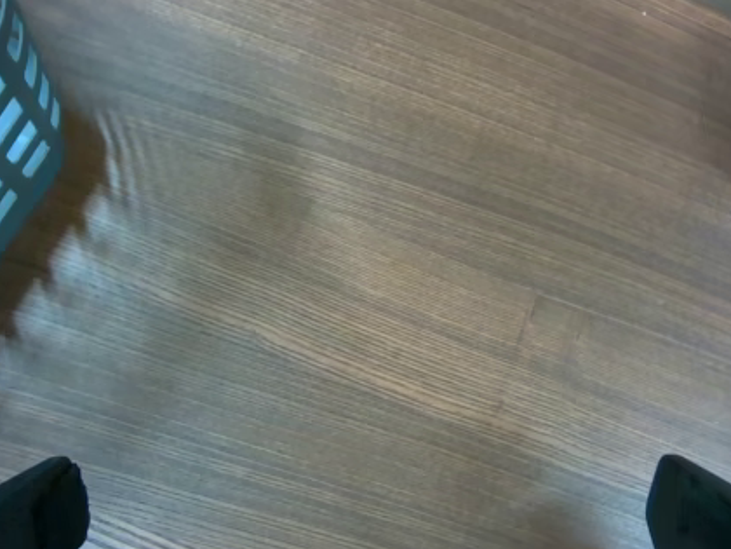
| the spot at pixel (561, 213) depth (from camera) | 40 cm |
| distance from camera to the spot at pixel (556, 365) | 38 cm |
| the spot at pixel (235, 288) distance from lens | 35 cm |
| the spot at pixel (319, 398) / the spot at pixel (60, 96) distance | 25 cm |
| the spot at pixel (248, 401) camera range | 34 cm |
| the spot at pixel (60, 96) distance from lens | 36 cm |
